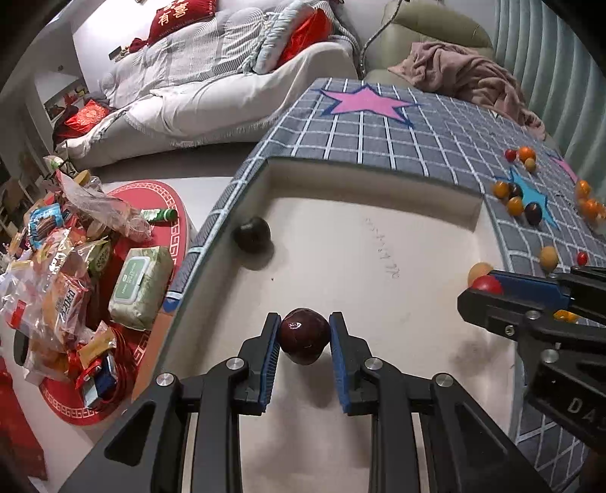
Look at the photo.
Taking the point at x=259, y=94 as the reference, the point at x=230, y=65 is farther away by 25 centimetres.
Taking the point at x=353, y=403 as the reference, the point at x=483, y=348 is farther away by 6 centimetres.
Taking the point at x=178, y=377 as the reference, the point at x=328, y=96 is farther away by 26 centimetres.
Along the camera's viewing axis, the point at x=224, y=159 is 118 centimetres out.
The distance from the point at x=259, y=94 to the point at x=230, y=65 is 65 centimetres.
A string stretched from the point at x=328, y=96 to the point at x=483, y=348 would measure 46 centimetres.
